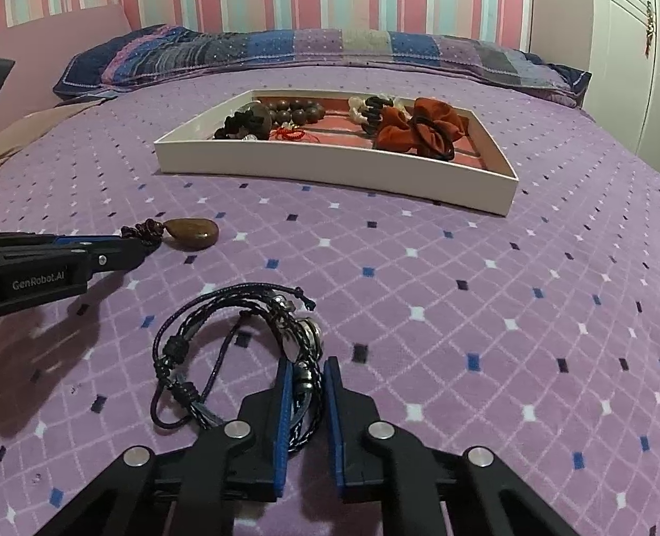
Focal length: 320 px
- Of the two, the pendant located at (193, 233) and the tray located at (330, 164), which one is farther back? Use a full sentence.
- Of the pendant located at (193, 233) and the tray located at (330, 164), the more remote from the camera is the tray.
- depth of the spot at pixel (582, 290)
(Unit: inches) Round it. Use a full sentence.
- The spot at pixel (582, 290) is at a depth of 7 in.
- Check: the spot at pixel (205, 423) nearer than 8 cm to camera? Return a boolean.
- false
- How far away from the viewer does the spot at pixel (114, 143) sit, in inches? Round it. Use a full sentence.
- Along the camera's viewing axis, the spot at pixel (114, 143) is 16 in out.
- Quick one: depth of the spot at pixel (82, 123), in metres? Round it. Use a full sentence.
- The spot at pixel (82, 123) appears at a camera distance of 0.61 m.
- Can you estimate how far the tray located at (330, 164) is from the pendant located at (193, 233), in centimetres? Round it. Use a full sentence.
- Measured point to point, the pendant located at (193, 233) and the tray located at (330, 164) are 12 cm apart.
